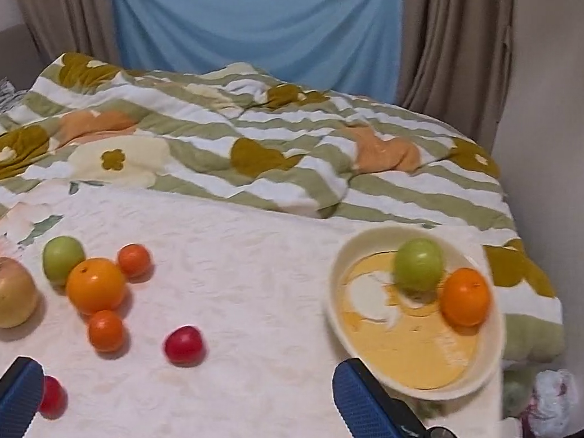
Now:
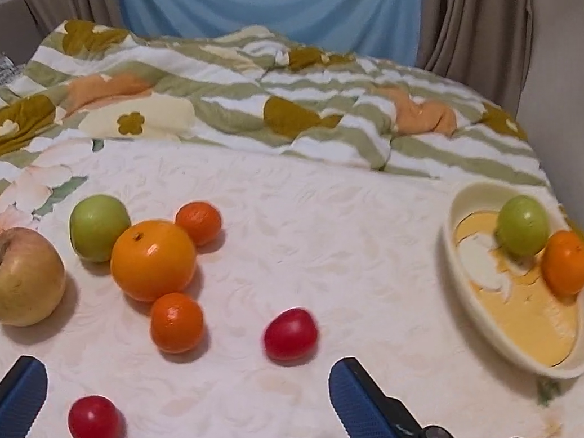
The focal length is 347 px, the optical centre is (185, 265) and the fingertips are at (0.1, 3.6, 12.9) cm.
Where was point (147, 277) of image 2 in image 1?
[88, 298]
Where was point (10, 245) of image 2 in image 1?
out of view
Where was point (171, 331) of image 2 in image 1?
[99, 337]
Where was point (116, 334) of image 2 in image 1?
[69, 337]
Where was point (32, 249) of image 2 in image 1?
[14, 274]
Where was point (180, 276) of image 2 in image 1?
[112, 299]
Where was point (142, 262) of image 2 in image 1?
[85, 288]
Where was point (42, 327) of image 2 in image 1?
[19, 329]
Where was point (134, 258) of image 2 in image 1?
[81, 284]
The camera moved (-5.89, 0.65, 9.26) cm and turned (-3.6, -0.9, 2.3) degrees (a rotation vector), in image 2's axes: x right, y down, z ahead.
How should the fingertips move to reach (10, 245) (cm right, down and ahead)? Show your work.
In image 1: out of view, so can't triangulate
Estimated depth ≈ 21.7 cm
Right of the camera ≈ -12.1 cm
Down from the camera ≈ -1.4 cm
From the fingertips = (right, down, depth) − fingertips = (-12.1, -1.4, 21.7) − (0.1, 3.6, 12.9) = (-12.2, -5.0, 8.8) cm
Between the fingers? no
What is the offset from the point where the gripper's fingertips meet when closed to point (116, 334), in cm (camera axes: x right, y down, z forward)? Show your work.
In image 1: (69, 337)
Lens distortion: too large to triangulate
Estimated depth ≈ 23.4 cm
Right of the camera ≈ -4.8 cm
Down from the camera ≈ 4.8 cm
From the fingertips = (right, down, depth) − fingertips = (-4.8, 4.8, 23.4) − (0.1, 3.6, 12.9) = (-4.9, 1.2, 10.5) cm
Between the fingers? no
